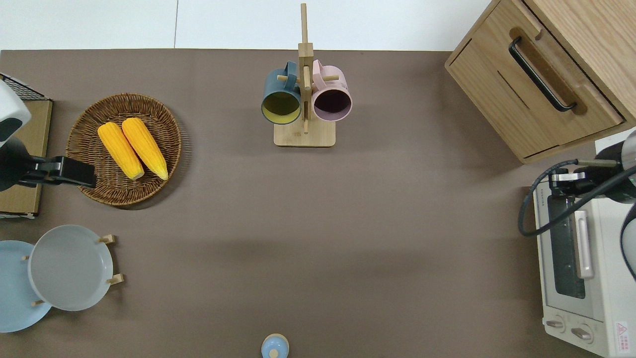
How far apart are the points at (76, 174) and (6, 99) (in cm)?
12.7
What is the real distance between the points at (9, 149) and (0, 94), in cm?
7.1
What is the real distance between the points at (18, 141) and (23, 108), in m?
0.08
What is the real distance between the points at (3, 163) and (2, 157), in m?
0.007
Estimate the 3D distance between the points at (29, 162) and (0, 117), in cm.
9.0
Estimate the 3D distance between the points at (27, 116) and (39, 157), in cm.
11.3
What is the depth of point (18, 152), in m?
0.40
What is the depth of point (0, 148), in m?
0.38
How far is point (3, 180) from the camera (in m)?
0.39
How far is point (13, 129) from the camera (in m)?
0.36
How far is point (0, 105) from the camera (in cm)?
34.7
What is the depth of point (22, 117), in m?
0.36
